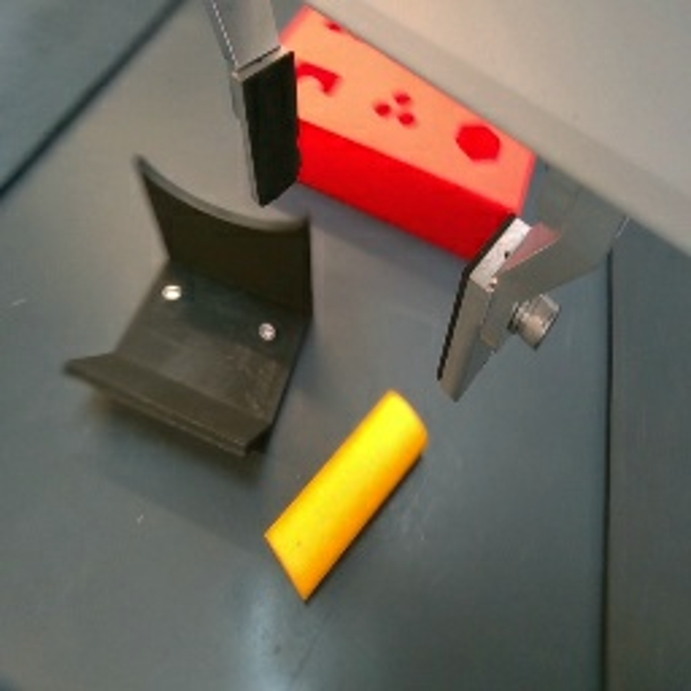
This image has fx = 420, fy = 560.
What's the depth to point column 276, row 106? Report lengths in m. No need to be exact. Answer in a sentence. The scene depth at point column 276, row 106 is 0.16m.
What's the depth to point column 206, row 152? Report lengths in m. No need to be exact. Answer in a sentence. The scene depth at point column 206, row 152 is 0.39m.
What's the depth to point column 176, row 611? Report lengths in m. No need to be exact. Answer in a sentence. The scene depth at point column 176, row 611 is 0.23m.
